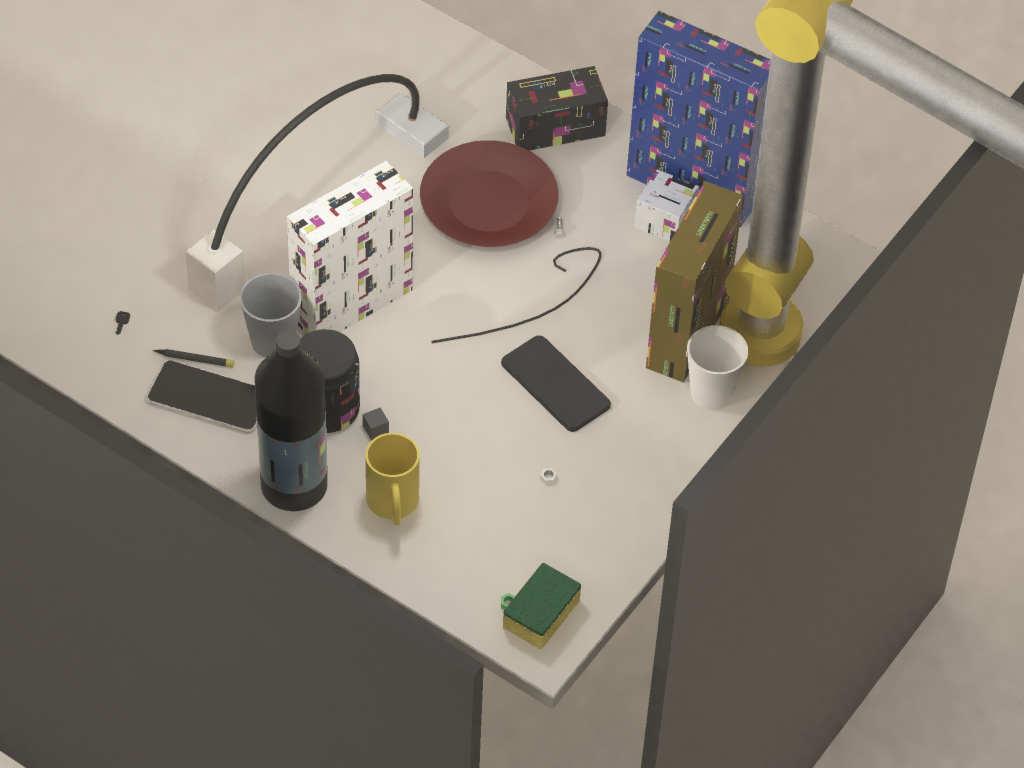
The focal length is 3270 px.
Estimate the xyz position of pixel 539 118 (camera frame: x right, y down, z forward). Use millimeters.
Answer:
(39, -373, 4589)

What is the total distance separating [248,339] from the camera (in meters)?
4.426

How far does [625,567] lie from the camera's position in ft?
13.856

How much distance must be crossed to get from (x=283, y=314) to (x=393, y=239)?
0.618 ft

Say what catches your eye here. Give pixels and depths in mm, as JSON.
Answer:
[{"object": "mug", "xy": [392, 476], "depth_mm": 4180}, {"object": "cup", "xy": [715, 365], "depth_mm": 4392}]

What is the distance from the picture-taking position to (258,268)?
4.499 meters

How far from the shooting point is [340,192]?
4300 mm

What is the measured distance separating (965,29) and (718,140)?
1437 millimetres

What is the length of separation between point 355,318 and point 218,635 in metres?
0.554

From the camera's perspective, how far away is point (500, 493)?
14.064ft

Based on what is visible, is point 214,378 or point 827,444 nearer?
point 827,444

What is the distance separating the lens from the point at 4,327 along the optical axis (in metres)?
4.426

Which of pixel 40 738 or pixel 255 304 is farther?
pixel 40 738

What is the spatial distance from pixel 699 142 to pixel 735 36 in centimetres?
129.5

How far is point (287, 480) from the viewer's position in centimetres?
420.4

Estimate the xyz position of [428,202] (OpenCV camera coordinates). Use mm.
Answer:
(-116, -253, 4555)

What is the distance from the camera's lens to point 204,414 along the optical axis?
433.9 cm

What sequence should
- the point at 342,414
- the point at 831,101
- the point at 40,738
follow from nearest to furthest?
1. the point at 342,414
2. the point at 40,738
3. the point at 831,101
